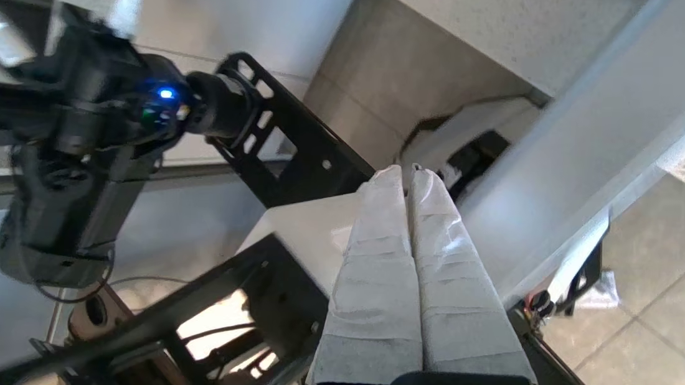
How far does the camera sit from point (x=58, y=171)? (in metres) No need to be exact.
0.45 m
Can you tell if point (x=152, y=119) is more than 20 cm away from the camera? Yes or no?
yes
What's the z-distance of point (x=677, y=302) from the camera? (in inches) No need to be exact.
34 in
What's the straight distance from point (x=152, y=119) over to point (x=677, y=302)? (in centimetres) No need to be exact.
111 cm
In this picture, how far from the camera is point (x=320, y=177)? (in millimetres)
559 mm
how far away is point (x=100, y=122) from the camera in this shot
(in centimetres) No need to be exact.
42 cm
